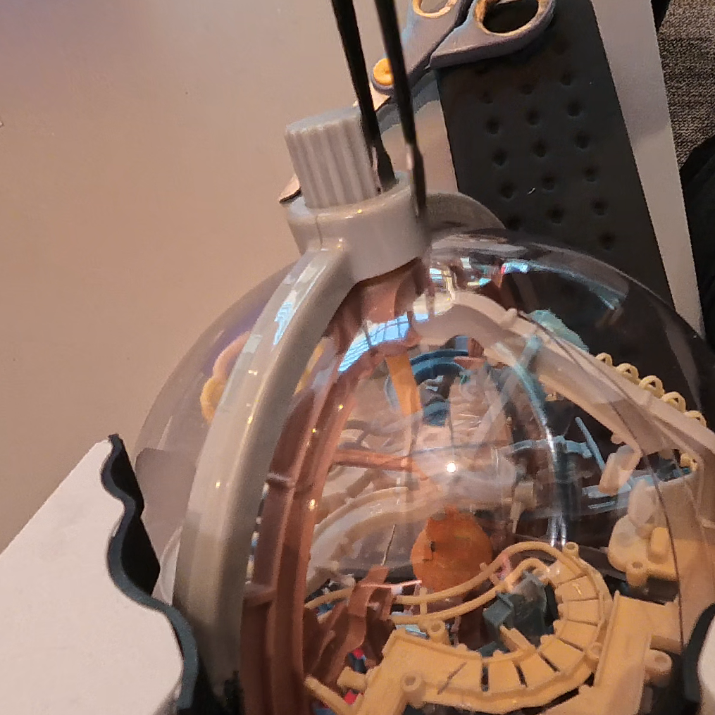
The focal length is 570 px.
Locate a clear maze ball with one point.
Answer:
[446, 494]

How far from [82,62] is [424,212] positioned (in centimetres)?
36.7

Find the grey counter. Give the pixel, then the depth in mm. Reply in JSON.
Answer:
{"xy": [8, 303], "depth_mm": 360}

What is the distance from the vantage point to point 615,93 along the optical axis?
1.145 feet

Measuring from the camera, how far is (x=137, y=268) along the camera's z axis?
1.187 feet

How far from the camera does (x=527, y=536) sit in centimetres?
11.6

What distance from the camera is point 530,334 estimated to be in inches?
5.02

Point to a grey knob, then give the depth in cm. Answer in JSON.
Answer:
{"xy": [333, 158], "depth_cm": 12.4}

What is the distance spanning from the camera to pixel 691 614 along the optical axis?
4.19 inches

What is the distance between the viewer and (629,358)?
134 millimetres

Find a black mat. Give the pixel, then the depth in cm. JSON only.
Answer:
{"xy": [556, 143], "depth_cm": 34.2}

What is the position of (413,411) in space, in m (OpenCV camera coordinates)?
(0.013, 0.013, 0.125)

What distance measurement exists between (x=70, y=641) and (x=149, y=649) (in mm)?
11

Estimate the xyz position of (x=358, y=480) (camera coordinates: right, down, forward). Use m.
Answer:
(0.001, 0.027, 0.121)

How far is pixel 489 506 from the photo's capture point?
0.117 metres

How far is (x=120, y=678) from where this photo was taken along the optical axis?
0.222 ft
